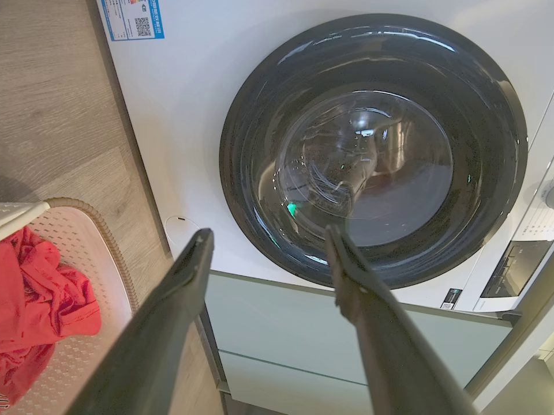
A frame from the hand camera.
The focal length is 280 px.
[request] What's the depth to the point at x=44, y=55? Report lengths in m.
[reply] 0.411 m
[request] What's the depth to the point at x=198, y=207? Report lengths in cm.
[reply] 63.1 cm
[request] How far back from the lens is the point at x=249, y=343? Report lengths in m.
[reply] 0.955 m
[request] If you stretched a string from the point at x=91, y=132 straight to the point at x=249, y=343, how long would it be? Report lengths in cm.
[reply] 78.3 cm
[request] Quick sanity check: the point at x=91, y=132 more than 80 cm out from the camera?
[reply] No
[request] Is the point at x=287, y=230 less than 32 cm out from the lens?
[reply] No
